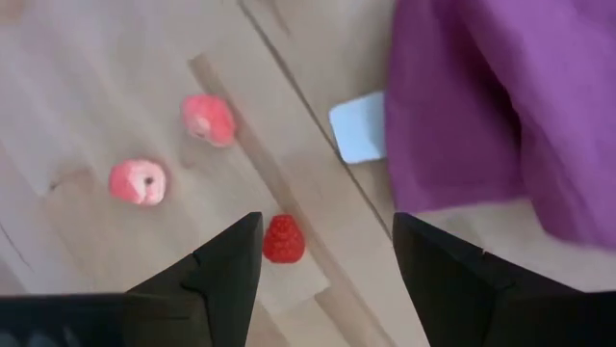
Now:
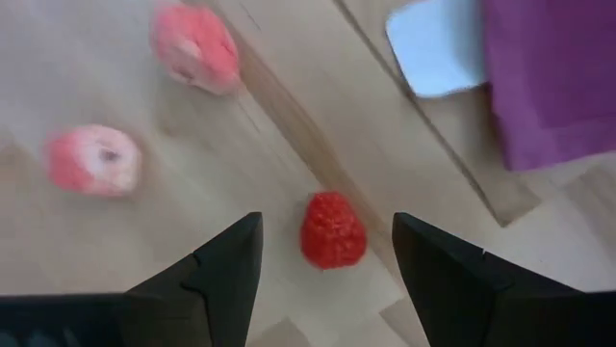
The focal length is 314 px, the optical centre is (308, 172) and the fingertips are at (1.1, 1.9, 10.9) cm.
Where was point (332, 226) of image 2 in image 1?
[283, 237]
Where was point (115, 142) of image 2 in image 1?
[152, 171]
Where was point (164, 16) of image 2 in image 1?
[189, 103]
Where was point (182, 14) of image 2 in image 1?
[201, 103]
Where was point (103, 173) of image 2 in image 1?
[144, 190]
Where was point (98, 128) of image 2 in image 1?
[143, 162]
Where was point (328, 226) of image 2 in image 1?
[280, 237]
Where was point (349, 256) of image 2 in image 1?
[292, 257]
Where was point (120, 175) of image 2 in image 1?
[154, 193]
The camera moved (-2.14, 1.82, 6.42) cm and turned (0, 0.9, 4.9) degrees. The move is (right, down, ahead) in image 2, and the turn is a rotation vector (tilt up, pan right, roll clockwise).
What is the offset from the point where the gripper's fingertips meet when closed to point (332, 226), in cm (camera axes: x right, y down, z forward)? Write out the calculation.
Match in image 1: (283, 237)
Lens distortion: small
Without the rotation = (283, 237) rotated by (0, -0.9, -4.9) degrees = (284, 239)
Shift in x = 284 - 332 = -48 px
Pixels from centre = 284 - 308 = -24 px
Depth = (focal length · move right - pixels from centre · move ahead) / shift = (314 · (-2.14) - (-24) · 6.42) / (-48) = (-671.96 - (-154.08)) / (-48) = -517.88 / (-48) = 10.8 cm
Right of the camera = (x - centre x) · depth / focal length = (332 - 308) · 10.8 / 314 = 0.8 cm
Down from the camera = (y - centre y) · depth / focal length = (226 - 172) · 10.8 / 314 = 1.9 cm
Offset = (right, down, depth) - fingertips = (0.8, 1.9, 10.8) - (1.1, 1.9, 10.9) = (-0.3, 0.0, -0.1) cm
Would the fingertips close on that exact spot? yes
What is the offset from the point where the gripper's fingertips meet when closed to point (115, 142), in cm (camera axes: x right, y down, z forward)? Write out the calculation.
Match in image 1: (152, 171)
Lens distortion: small
Without the rotation = (152, 171) rotated by (0, -0.9, -4.9) degrees = (146, 185)
Shift in y = 185 - 142 = 43 px
Pixels from centre = 185 - 172 = 13 px
Depth = (focal length · move down - pixels from centre · move ahead) / shift = (314 · 1.82 - 13 · 6.42) / 43 = (571.48 - 83.46) / 43 = 488.02 / 43 = 11.3 cm
Right of the camera = (x - centre x) · depth / focal length = (115 - 308) · 11.3 / 314 = -6.9 cm
Down from the camera = (y - centre y) · depth / focal length = (142 - 172) · 11.3 / 314 = -1.1 cm
Offset = (right, down, depth) - fingertips = (-6.9, -1.1, 11.3) - (1.1, 1.9, 10.9) = (-8.0, -3.0, 0.4) cm
Would the fingertips close on that exact spot? no
